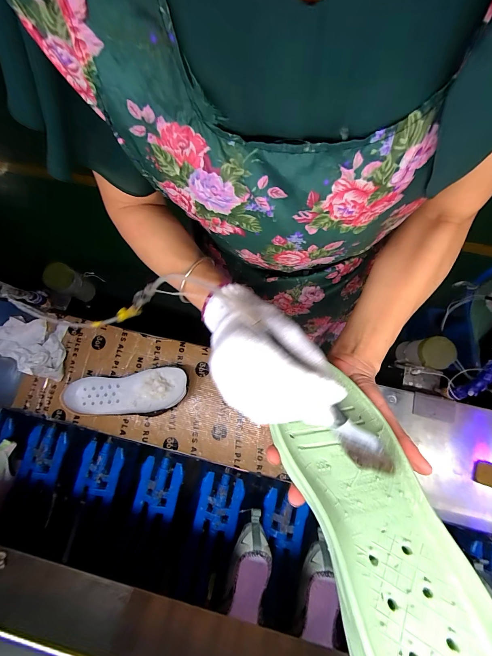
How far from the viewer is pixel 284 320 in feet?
0.800

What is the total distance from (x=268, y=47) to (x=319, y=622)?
74.4cm

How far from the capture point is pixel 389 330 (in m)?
0.317

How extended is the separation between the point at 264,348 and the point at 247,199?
0.372 ft

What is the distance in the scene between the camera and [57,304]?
0.686m

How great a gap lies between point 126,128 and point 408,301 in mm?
315

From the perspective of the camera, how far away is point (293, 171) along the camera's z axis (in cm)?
18.1

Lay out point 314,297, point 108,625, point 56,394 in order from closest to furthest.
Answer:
point 314,297 < point 108,625 < point 56,394

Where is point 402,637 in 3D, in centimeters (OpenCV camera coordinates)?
(9.3, 18.3, 16.4)

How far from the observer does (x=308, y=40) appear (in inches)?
5.52

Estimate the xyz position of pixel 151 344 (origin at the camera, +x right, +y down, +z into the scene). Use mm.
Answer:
(-219, 39, 638)

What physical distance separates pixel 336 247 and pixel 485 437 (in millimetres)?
612

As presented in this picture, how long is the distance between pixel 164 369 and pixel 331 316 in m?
0.362

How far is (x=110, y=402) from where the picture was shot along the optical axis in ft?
1.929

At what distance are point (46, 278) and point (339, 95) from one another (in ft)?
2.514

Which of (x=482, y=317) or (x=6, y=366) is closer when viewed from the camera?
(x=6, y=366)

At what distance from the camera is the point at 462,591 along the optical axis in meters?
0.172

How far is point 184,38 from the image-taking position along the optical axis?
14.3cm

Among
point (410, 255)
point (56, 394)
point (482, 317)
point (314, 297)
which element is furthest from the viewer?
point (482, 317)

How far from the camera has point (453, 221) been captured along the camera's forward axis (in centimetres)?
29.9

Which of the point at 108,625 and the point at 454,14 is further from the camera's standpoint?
the point at 108,625

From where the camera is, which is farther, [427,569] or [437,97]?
[427,569]

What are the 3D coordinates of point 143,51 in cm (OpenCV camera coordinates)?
(-5.5, -14.7, 14.7)
